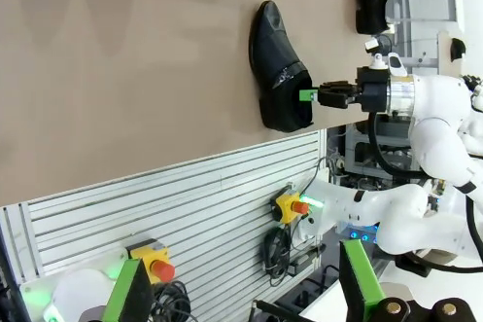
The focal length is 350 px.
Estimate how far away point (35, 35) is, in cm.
38.7
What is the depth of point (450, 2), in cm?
319.5
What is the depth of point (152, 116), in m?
0.549
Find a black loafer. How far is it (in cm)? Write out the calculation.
Location: (281, 74)
Edge pixels: (265, 2), (293, 131)
Apparent size = √((293 - 265)² + (131 - 2)²) = 132 px
Physical size ≈ 27.1 cm
Depth = focal length × physical size / apparent size = 350 × 27.1 / 132 = 71.9 cm
